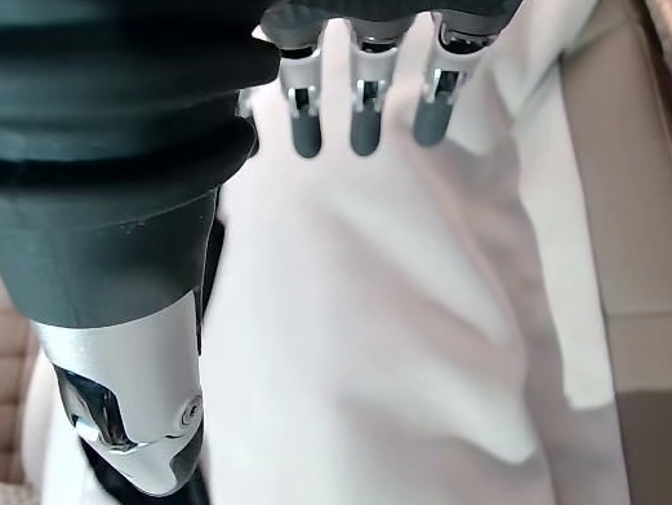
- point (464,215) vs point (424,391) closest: point (424,391)
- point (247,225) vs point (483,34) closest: point (483,34)
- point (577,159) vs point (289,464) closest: point (289,464)
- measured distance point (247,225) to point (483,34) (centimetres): 23.6
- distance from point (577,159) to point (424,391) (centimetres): 21.0
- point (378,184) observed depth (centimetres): 29.4
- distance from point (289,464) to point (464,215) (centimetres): 20.9
